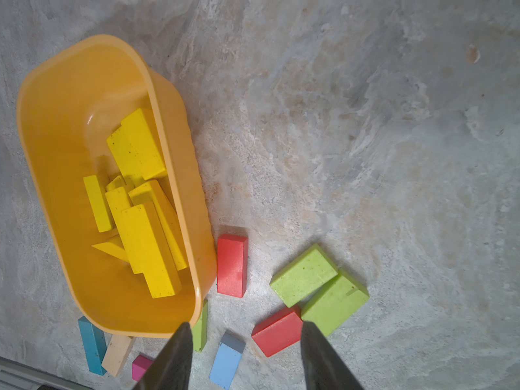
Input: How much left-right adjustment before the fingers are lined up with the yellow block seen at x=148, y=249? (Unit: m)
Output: left 0.100 m
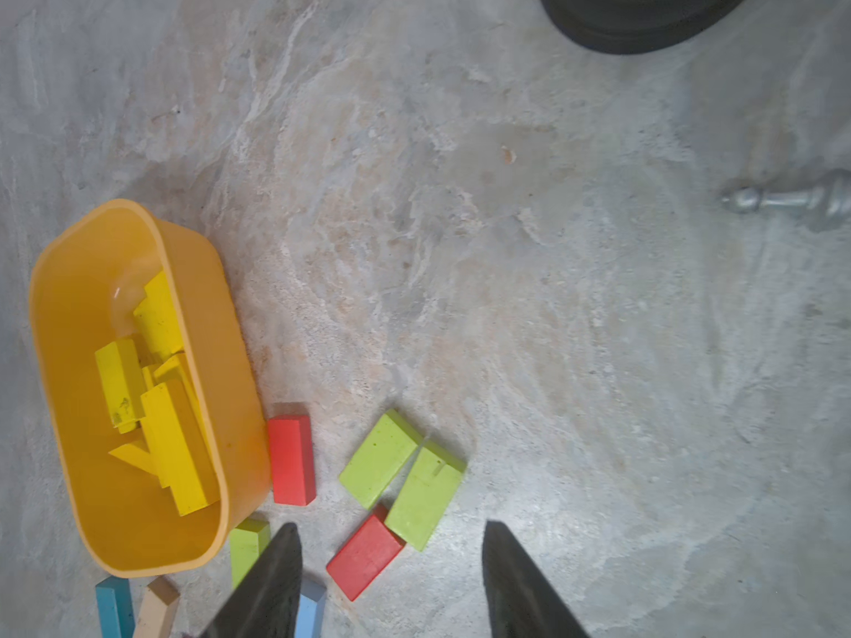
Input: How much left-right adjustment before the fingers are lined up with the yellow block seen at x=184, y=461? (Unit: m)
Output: left 0.155 m
